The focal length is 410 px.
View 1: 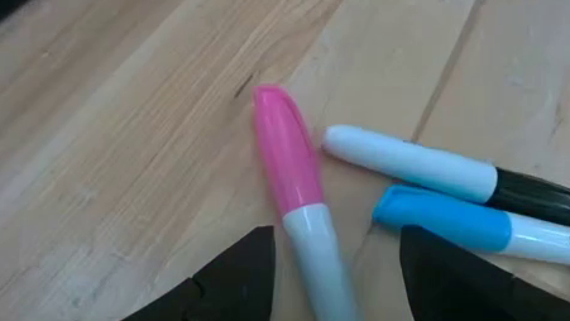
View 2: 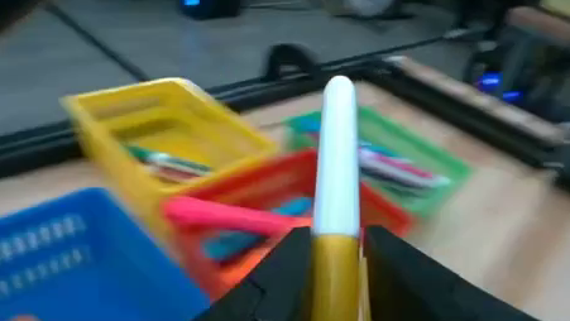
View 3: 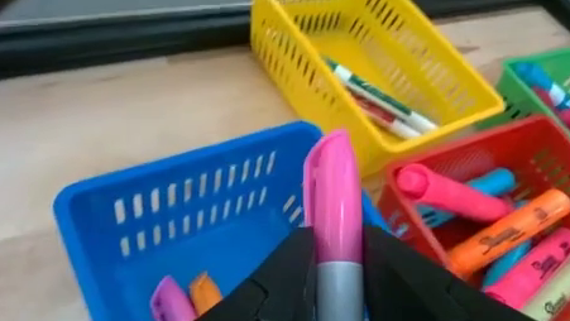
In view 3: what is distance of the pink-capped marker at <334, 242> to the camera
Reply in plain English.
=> Looks like 10 cm.
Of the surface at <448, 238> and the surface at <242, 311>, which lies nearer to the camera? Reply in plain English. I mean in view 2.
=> The nearer one is the surface at <242, 311>.
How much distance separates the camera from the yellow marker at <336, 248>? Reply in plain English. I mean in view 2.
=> Approximately 10 cm.
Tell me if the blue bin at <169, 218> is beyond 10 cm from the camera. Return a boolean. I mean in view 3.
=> True
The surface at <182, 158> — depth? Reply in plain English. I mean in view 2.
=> Roughly 40 cm from the viewpoint.
